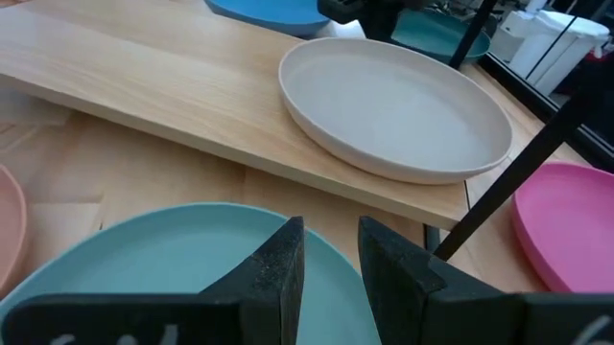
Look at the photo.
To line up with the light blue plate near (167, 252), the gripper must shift left.
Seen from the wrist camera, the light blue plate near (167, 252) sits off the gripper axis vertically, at 0.055 m down.
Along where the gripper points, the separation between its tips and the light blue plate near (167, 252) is 0.063 m.
